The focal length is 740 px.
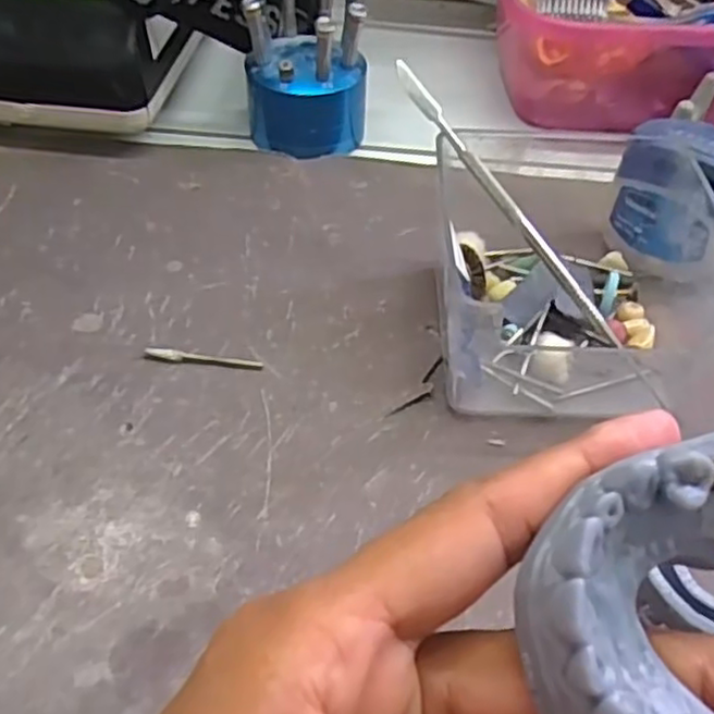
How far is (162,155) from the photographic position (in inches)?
14.38

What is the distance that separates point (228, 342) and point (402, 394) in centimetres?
7.0

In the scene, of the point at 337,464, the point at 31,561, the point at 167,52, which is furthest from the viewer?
the point at 167,52

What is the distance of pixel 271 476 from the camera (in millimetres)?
246

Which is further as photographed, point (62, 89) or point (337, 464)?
point (62, 89)

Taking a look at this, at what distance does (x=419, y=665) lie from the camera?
0.426 feet

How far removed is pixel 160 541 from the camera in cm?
23.0

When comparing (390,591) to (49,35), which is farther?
(49,35)

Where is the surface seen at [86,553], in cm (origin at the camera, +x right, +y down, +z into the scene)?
(-8.1, 5.9, 22.6)

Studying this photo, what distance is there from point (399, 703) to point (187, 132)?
326 mm

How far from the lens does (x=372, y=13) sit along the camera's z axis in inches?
18.49

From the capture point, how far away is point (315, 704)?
0.370ft

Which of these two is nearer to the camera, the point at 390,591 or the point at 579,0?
the point at 390,591

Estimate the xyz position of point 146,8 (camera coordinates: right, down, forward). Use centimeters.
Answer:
(-9.2, -15.2, 32.7)

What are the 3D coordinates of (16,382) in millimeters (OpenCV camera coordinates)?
(-121, 9, 269)

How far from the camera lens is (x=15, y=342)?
0.28m

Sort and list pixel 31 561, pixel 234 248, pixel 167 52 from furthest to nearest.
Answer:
1. pixel 167 52
2. pixel 234 248
3. pixel 31 561

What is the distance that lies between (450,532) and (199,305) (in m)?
0.20

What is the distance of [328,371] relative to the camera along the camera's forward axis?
27.8 cm

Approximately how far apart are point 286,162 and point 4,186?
12.9cm

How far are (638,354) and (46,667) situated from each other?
22.2cm

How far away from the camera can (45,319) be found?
290 mm
